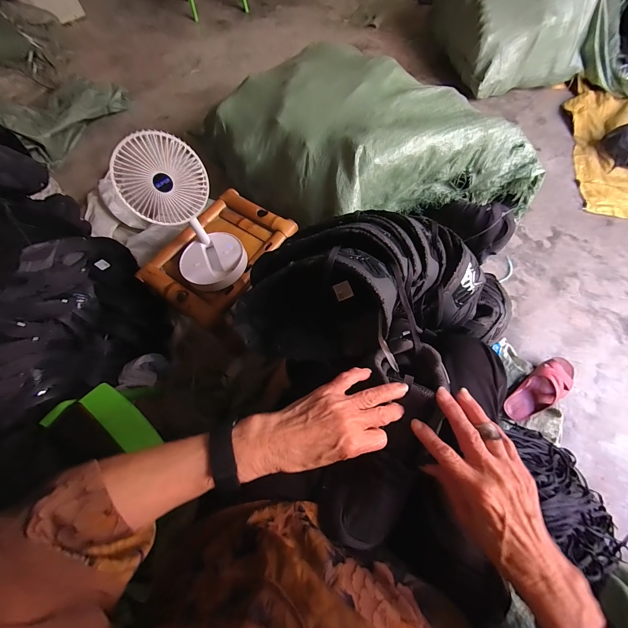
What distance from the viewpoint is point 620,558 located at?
62.7 centimetres

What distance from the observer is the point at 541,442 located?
2.359 feet

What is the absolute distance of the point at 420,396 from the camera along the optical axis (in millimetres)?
343

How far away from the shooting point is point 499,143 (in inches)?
29.68

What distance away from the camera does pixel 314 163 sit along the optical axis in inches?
30.39

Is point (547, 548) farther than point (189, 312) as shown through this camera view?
No

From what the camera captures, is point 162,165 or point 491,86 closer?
point 162,165

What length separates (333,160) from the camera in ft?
2.433

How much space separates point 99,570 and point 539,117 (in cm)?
209.3

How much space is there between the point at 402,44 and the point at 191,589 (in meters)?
2.554

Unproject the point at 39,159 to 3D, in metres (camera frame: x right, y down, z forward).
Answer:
(-1.394, -0.785, 1.439)

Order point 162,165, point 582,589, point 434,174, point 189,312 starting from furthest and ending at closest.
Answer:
point 434,174 → point 189,312 → point 162,165 → point 582,589

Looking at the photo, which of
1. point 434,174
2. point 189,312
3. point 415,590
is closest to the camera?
point 415,590

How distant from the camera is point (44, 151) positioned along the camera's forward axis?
1448 mm

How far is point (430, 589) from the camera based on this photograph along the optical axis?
0.290 metres

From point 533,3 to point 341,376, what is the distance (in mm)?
1923

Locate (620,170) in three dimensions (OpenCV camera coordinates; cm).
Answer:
(130.1, -60.9, 120.2)

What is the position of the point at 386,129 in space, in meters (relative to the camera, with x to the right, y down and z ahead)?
(0.182, -0.465, 0.714)

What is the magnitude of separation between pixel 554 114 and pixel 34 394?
227.6 cm

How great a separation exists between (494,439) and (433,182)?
0.764 m

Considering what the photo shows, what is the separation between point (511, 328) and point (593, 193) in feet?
2.518

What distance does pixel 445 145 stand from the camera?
73.9 cm

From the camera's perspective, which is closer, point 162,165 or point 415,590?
point 415,590
